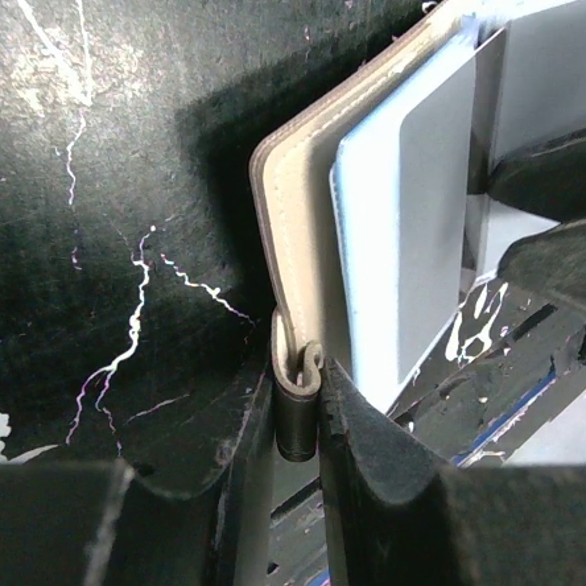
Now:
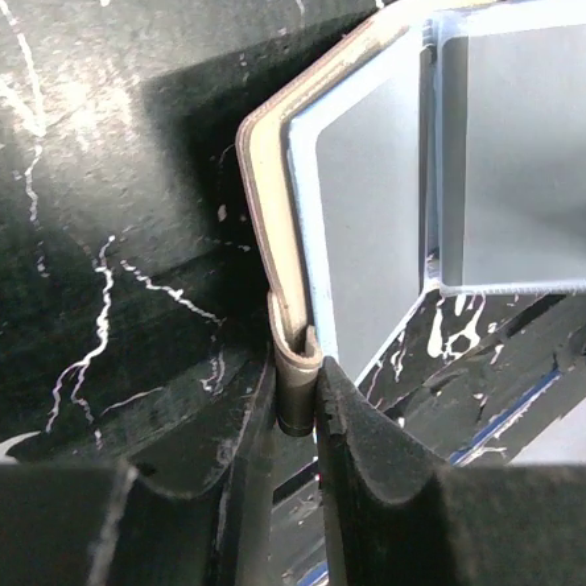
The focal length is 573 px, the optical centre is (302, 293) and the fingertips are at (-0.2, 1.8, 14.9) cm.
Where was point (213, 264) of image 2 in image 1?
[250, 263]
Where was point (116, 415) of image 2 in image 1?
[140, 424]
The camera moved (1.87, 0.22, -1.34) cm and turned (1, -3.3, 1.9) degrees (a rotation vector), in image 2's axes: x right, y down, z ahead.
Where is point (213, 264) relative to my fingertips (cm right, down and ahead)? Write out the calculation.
Match in image 1: (250, 263)
Lens distortion: small
Corrected for the turn = (250, 263) rotated by (-1, 3.3, -1.9) degrees = (282, 274)
Disparity in x = 282 - 213 = 69 px
Pixels from centre = 282 - 302 = -20 px
Depth = (focal length · move right - pixels from centre · move ahead) / disparity = (573 · 1.87 - (-20) · (-1.34)) / 69 = (1071.51 - 26.8) / 69 = 1044.71 / 69 = 15.1 cm
Right of the camera = (x - centre x) · depth / focal length = (213 - 302) · 15.1 / 573 = -2.3 cm
Down from the camera = (y - centre y) · depth / focal length = (264 - 293) · 15.1 / 573 = -0.8 cm
From the fingertips = (right, down, depth) - fingertips = (-2.3, -0.8, 15.1) - (-0.2, 1.8, 14.9) = (-2.1, -2.6, 0.2) cm
Between the fingers? no
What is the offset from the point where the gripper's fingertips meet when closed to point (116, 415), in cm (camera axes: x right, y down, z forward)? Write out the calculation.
Match in image 1: (140, 424)
Lens distortion: small
Corrected for the turn = (140, 424) rotated by (-1, 3.3, -1.9) degrees = (179, 437)
Disparity in x = 179 - 116 = 63 px
Pixels from centre = 179 - 302 = -123 px
Depth = (focal length · move right - pixels from centre · move ahead) / disparity = (573 · 1.87 - (-123) · (-1.34)) / 63 = (1071.51 - 164.82) / 63 = 906.69 / 63 = 14.4 cm
Right of the camera = (x - centre x) · depth / focal length = (116 - 302) · 14.4 / 573 = -4.7 cm
Down from the camera = (y - centre y) · depth / focal length = (415 - 293) · 14.4 / 573 = 3.1 cm
From the fingertips = (right, down, depth) - fingertips = (-4.7, 3.1, 14.4) - (-0.2, 1.8, 14.9) = (-4.5, 1.3, -0.5) cm
Between the fingers? maybe
